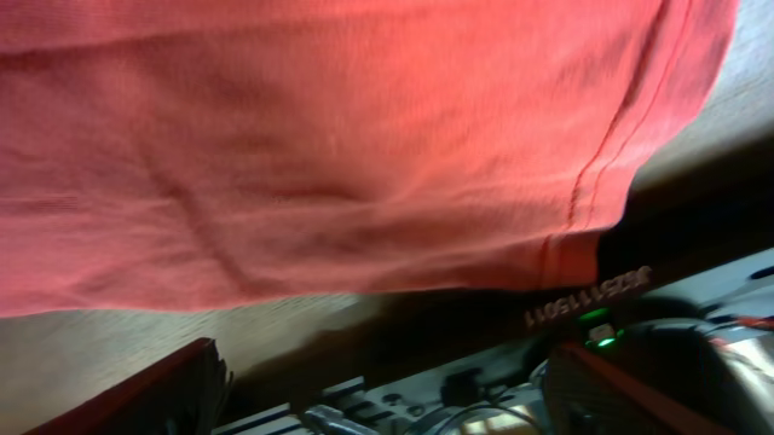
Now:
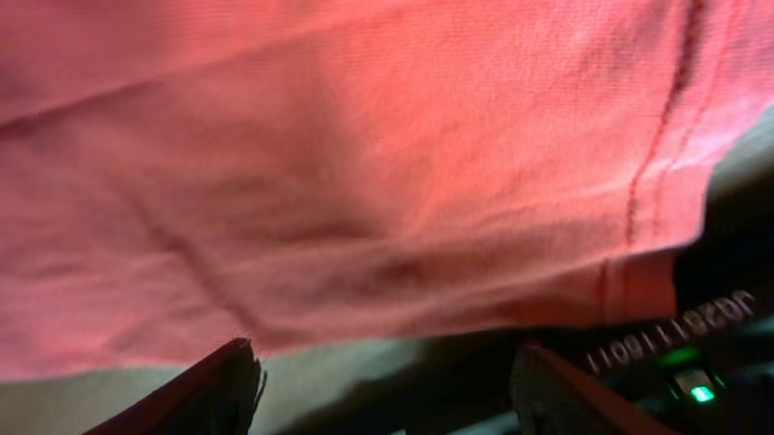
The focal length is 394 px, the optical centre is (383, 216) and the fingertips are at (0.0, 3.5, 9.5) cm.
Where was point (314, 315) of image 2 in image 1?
[295, 267]
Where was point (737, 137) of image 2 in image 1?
[657, 148]
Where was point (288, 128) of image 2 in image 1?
[309, 96]
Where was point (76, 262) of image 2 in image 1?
[65, 200]
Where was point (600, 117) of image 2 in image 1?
[565, 120]
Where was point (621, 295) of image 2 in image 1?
[556, 266]
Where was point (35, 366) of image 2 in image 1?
out of view
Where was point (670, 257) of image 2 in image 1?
[597, 238]
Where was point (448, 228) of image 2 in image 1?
[429, 199]
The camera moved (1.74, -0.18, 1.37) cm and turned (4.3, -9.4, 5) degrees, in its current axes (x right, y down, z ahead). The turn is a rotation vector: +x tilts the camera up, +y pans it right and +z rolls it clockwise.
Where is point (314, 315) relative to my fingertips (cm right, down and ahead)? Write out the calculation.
Same point in image 1: (295, 267)
Lens distortion: small
Corrected for the turn = (295, 267) rotated by (-4.3, 9.4, -5) degrees = (366, 301)
Parallax in x = 366 - 314 = 52 px
Pixels from centre = 366 - 383 = -17 px
Depth = (focal length * move right - pixels from centre * move ahead) / parallax = (394 * 1.74 - (-17) * 1.37) / 52 = (685.56 - (-23.29)) / 52 = 708.85 / 52 = 13.6 cm
Right of the camera = (x - centre x) * depth / focal length = (314 - 383) * 13.6 / 394 = -2.4 cm
Down from the camera = (y - centre y) * depth / focal length = (315 - 216) * 13.6 / 394 = 3.4 cm
From the fingertips = (right, down, depth) - fingertips = (-2.4, 3.4, 13.6) - (0.0, 3.5, 9.5) = (-2.4, -0.1, 4.1) cm
Is that point where the fingertips would close? no
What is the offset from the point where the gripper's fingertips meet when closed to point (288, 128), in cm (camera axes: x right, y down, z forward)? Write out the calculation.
Same point in image 1: (309, 96)
Lens distortion: small
Corrected for the turn = (309, 96) rotated by (-4.3, 9.4, -5) degrees = (367, 133)
Parallax in x = 367 - 288 = 79 px
Pixels from centre = 367 - 383 = -16 px
Depth = (focal length * move right - pixels from centre * move ahead) / parallax = (394 * 1.74 - (-16) * 1.37) / 79 = (685.56 - (-21.92)) / 79 = 707.48 / 79 = 9.0 cm
Right of the camera = (x - centre x) * depth / focal length = (288 - 383) * 9.0 / 394 = -2.2 cm
Down from the camera = (y - centre y) * depth / focal length = (128 - 216) * 9.0 / 394 = -2.0 cm
From the fingertips = (right, down, depth) - fingertips = (-2.2, -2.0, 9.0) - (0.0, 3.5, 9.5) = (-2.2, -5.5, -0.5) cm
Is that point where the fingertips would close? no
